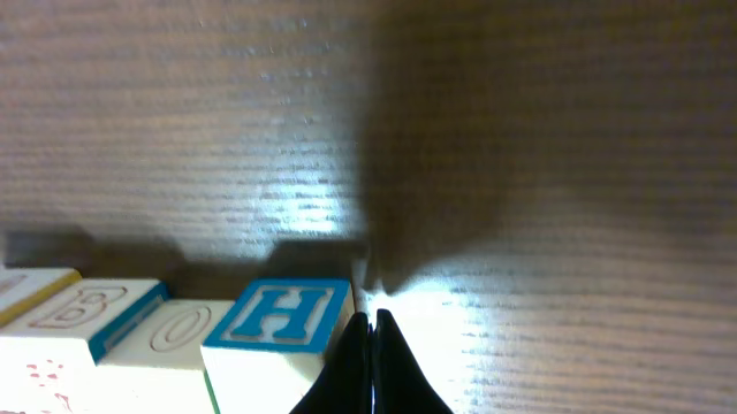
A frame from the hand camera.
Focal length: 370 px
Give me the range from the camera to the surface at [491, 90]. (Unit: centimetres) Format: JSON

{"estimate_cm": 8.3}

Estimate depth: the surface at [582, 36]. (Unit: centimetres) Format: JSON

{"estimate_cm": 7.7}

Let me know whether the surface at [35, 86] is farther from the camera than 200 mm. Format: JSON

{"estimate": false}

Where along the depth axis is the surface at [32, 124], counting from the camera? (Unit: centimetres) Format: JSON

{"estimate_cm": 10.4}

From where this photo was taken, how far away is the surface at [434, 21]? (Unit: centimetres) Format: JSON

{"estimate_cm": 8.0}

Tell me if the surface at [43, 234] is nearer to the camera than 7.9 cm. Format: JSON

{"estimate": false}

